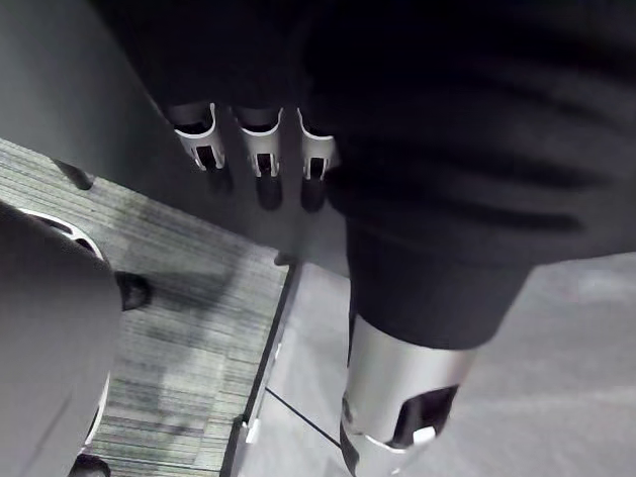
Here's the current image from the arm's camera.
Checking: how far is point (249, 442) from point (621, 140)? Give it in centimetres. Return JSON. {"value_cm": 73.9}
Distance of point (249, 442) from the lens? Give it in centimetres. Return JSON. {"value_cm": 61.7}
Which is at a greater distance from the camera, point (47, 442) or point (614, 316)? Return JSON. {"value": "point (614, 316)"}
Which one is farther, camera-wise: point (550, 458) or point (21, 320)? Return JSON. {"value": "point (550, 458)"}
